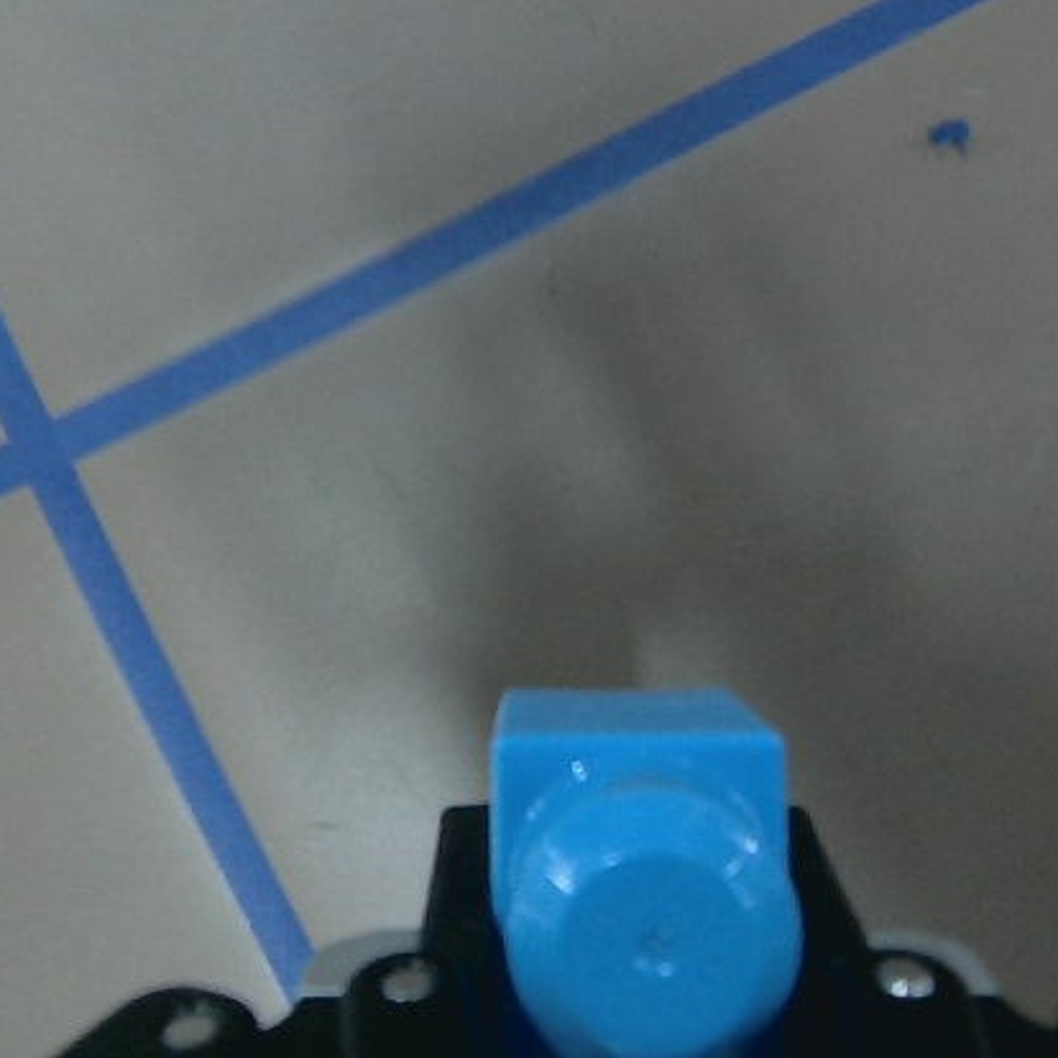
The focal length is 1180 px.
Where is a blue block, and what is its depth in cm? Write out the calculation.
Position in the image: (645, 893)
Opposite edges: (491, 874), (788, 874)
Span in pixels = 788 - 491 = 297 px
Physical span ≈ 3.2 cm
Depth = focal length · physical span / span in pixels = 1180 · 3.2 / 297 = 12.7 cm
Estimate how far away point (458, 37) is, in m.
0.23
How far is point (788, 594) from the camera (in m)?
0.23
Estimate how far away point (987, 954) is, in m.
0.23
